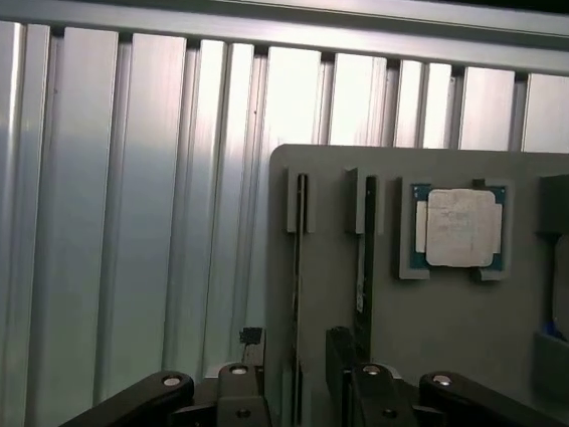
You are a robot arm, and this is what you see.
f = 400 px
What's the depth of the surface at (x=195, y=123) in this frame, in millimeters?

232 mm

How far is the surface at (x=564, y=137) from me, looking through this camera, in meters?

0.243 m

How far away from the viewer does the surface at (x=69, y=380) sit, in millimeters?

226 mm

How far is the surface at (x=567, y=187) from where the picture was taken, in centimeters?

21.5 cm

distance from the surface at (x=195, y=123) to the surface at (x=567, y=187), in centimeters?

20.9 cm

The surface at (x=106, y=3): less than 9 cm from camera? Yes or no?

no

